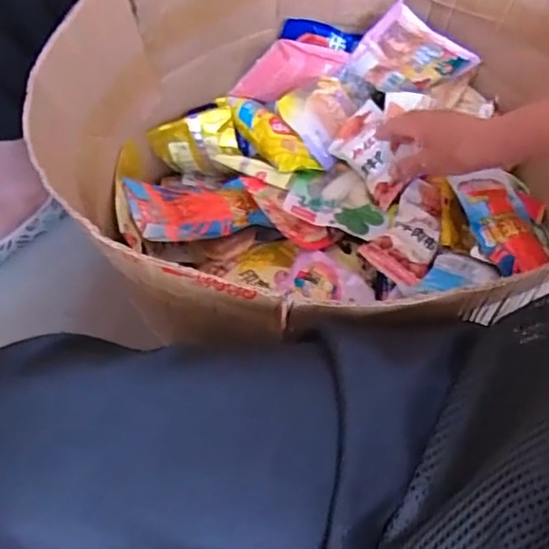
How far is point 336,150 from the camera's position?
2.292 feet

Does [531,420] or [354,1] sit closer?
[531,420]

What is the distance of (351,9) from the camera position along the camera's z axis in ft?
2.233

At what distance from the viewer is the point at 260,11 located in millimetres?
668

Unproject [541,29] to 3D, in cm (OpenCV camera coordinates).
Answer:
(27.8, -25.4, 60.9)

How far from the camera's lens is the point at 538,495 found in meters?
0.243

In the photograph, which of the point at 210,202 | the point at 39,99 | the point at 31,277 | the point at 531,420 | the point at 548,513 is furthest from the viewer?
the point at 31,277

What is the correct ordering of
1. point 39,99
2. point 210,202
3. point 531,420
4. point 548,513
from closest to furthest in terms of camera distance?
point 548,513 < point 531,420 < point 39,99 < point 210,202

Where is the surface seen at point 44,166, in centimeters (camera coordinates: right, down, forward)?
(-16.7, -7.8, 42.5)

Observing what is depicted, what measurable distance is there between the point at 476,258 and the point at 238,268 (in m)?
0.252

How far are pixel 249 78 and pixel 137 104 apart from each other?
16.5cm

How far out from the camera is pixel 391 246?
0.605 m

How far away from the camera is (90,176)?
549mm

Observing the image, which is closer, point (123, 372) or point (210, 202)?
point (123, 372)

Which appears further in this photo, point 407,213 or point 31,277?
point 31,277

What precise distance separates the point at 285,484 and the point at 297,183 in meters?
0.470

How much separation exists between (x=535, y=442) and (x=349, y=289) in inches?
14.39

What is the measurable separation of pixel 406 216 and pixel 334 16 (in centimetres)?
25.7

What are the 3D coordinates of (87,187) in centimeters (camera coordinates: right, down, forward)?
(-17.1, -8.0, 53.8)

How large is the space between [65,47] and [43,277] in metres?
0.438

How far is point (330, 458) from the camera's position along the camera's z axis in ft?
0.882

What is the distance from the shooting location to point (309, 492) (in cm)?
27.4

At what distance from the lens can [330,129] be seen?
72.6 cm
